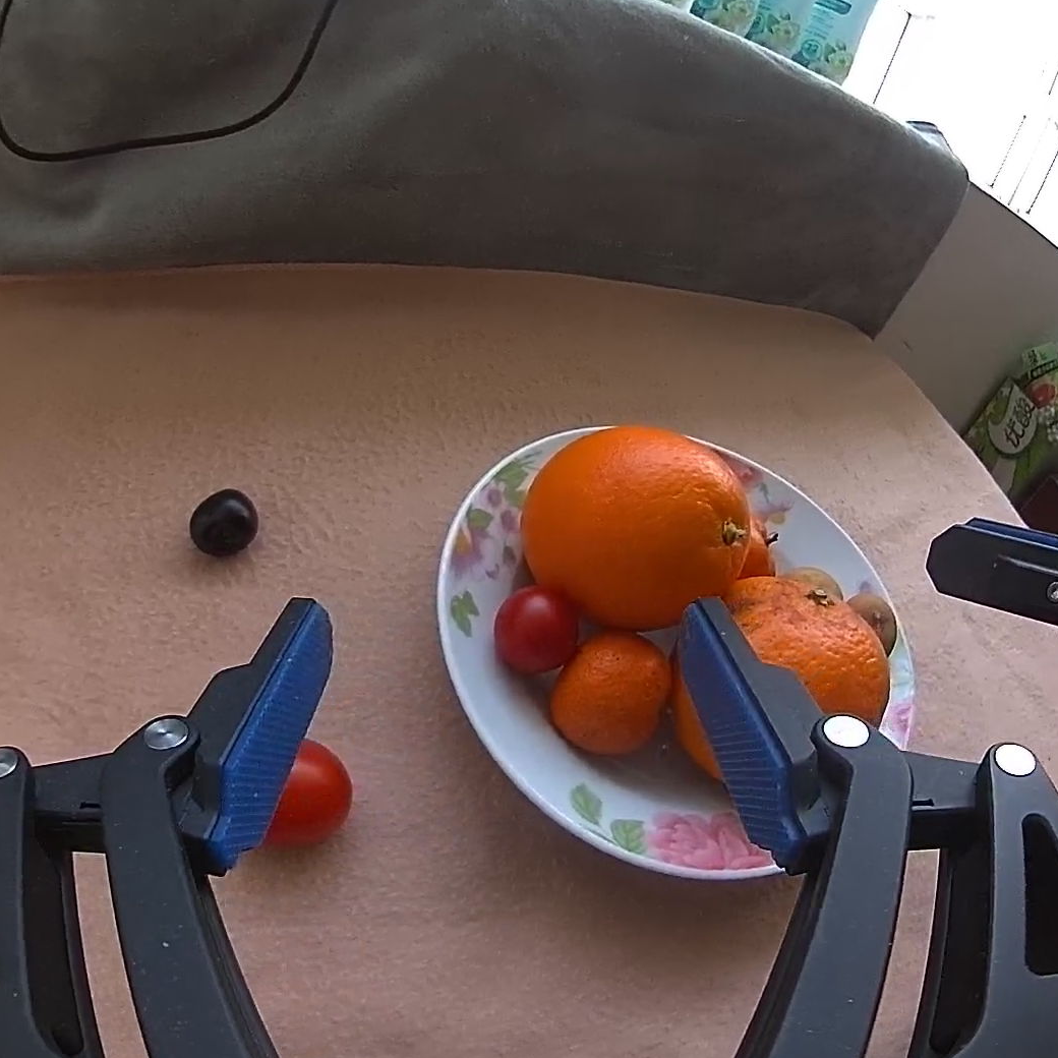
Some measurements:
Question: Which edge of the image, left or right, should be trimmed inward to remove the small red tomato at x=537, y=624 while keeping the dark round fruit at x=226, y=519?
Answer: Right.

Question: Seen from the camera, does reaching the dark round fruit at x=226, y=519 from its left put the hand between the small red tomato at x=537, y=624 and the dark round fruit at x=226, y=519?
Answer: No.

